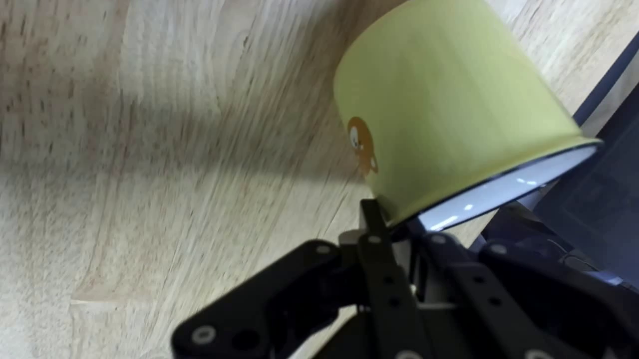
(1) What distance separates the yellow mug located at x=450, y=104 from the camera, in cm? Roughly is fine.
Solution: 13 centimetres.
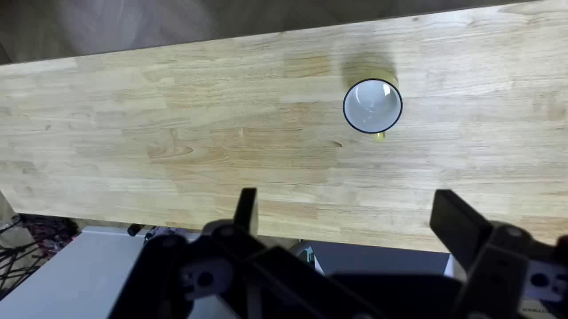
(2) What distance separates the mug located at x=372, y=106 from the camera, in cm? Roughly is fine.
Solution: 62 centimetres.
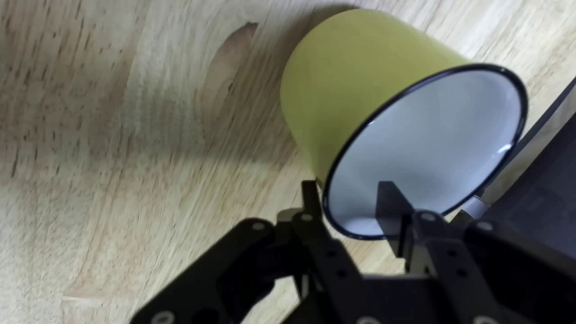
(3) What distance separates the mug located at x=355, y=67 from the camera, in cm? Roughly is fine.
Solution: 14 centimetres.
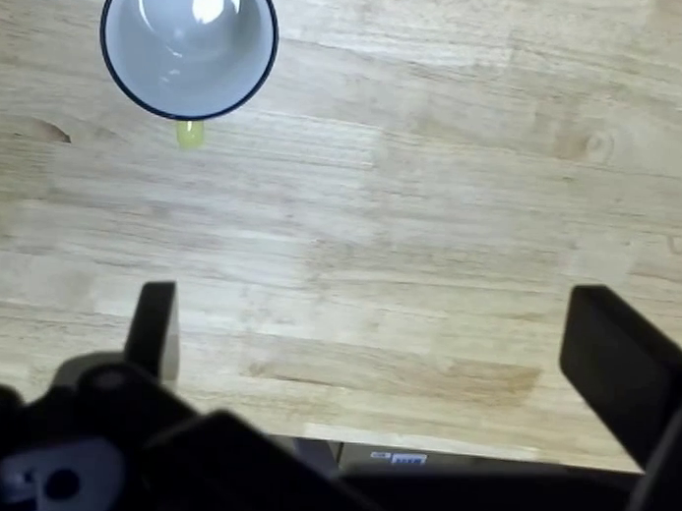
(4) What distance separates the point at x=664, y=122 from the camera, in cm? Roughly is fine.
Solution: 56 centimetres.
